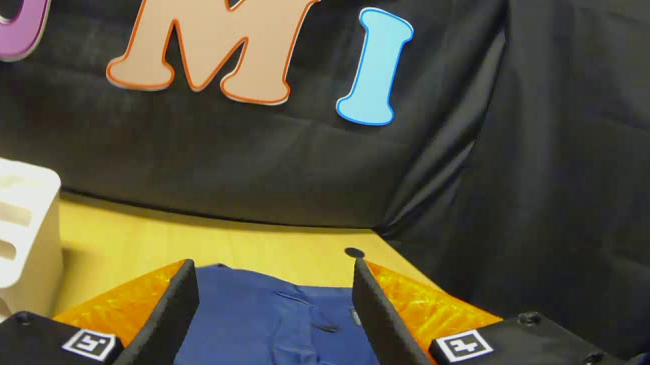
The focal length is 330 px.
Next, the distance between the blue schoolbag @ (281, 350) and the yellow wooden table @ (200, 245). 12.9 in
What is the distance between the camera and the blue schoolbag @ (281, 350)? 14.1 in
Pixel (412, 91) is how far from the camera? 30.6 in
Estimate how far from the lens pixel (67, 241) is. 16.6 in
